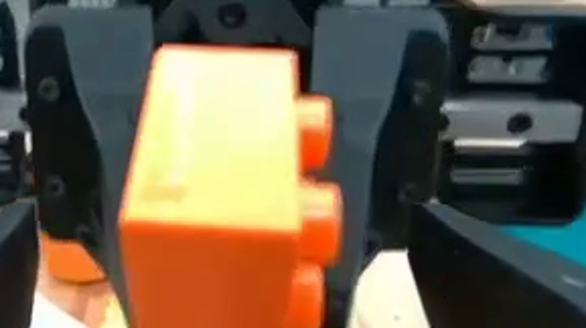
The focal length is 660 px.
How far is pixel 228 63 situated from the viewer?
0.298ft

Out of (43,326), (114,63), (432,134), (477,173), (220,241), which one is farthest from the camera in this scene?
(43,326)

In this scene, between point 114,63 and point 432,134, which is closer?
point 114,63

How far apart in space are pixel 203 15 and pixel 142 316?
10.0cm

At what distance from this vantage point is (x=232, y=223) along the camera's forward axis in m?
0.075

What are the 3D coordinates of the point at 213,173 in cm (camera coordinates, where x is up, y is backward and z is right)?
(-0.1, -7.9, -1.0)

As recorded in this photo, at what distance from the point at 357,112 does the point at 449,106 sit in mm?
45

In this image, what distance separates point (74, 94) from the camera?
0.145 meters

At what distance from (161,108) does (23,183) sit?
0.110 m

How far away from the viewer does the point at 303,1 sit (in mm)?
174

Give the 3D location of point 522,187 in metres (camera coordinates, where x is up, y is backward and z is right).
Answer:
(-0.006, -0.188, 0.059)

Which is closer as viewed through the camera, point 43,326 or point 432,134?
point 432,134

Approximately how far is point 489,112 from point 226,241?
11.7cm

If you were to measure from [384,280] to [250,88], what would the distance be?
0.435 metres

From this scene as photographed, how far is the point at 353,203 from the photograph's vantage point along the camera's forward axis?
0.429ft

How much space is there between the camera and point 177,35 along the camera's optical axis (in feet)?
0.538

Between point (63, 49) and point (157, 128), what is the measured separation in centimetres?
7.2

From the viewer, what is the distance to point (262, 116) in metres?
0.085

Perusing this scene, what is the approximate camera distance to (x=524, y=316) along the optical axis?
85mm

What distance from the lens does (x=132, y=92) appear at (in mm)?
132

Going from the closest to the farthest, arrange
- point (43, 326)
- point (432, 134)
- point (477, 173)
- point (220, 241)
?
point (220, 241) < point (432, 134) < point (477, 173) < point (43, 326)

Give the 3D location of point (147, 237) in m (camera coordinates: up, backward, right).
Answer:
(-0.009, -0.074, -0.017)
